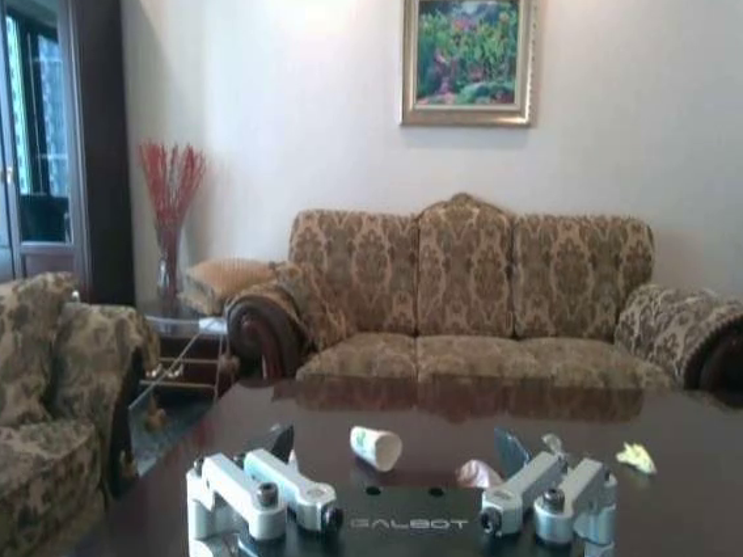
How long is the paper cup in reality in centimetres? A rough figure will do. Approximately 12 cm
